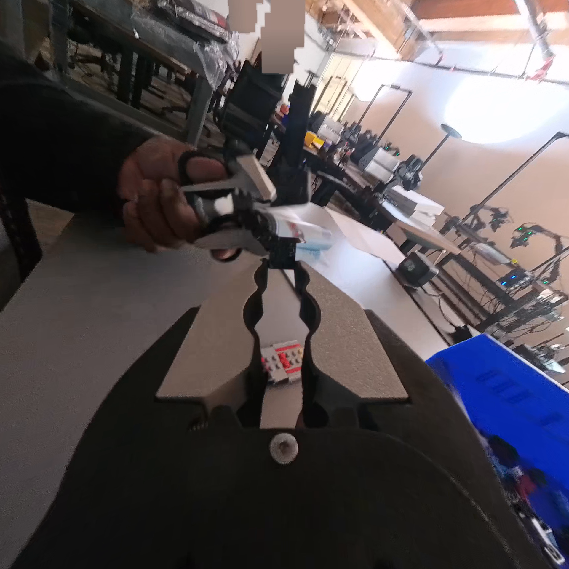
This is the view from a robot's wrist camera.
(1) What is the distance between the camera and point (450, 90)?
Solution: 408.6 cm
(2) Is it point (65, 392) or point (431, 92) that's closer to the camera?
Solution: Point (65, 392)
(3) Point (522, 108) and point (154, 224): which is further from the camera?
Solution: Point (522, 108)
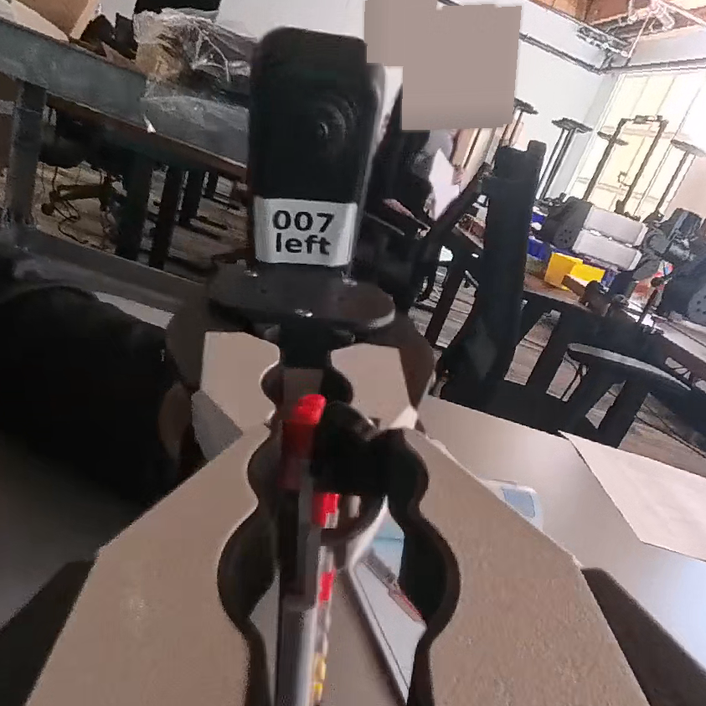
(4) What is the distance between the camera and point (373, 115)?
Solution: 25.1 cm
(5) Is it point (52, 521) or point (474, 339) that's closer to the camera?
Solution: Point (52, 521)
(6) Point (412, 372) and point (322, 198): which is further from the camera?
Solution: Point (322, 198)
